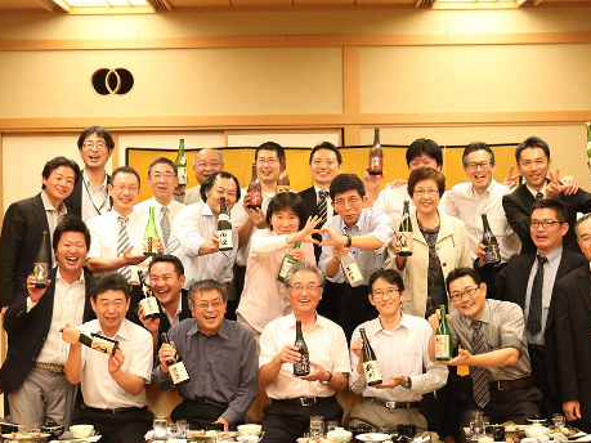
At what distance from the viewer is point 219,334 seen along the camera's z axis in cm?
438

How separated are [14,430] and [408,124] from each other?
4823 mm

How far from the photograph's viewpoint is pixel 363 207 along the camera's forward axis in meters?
5.17

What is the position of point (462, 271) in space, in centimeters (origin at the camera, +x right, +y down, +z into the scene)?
(96, 28, 431)

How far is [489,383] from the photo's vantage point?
14.6 ft

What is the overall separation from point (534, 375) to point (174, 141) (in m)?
4.36

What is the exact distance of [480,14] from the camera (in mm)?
7498

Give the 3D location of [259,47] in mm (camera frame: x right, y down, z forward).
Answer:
(-360, -1742, 7501)

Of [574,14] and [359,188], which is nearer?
[359,188]

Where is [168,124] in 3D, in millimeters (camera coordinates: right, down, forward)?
(-1269, -968, 7499)

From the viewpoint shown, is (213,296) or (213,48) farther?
(213,48)

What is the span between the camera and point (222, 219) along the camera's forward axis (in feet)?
16.2

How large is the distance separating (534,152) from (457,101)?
8.42 feet

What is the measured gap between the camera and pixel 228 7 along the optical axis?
7.48 metres

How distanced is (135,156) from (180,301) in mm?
2538

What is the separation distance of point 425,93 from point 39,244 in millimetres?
4216

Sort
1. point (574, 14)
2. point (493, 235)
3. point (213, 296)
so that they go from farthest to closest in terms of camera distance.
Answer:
point (574, 14) > point (493, 235) > point (213, 296)

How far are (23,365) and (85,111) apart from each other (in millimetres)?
3705

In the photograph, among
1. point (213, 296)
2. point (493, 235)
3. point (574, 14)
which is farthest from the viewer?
point (574, 14)

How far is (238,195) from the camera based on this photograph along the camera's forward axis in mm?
5258

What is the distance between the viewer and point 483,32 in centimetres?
748

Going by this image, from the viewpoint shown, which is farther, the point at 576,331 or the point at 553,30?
the point at 553,30

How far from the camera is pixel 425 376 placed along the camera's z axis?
4.18m
